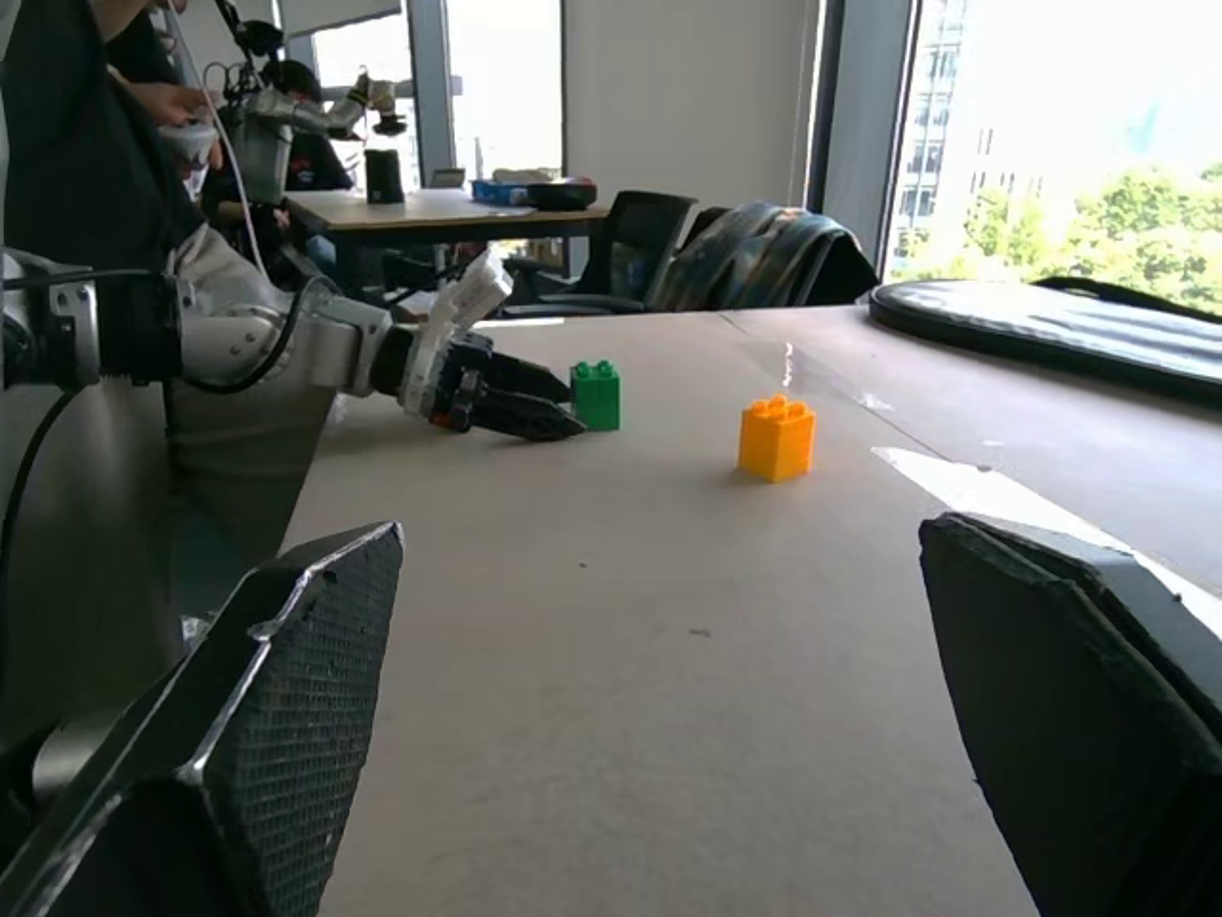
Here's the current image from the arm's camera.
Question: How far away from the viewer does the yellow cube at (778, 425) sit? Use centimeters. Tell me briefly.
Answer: Around 41.9 centimetres.

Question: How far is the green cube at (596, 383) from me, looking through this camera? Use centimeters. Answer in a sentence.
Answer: That's 48.4 centimetres.

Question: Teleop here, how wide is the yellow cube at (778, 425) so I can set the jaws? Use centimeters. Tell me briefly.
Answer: Maybe 4.0 centimetres.

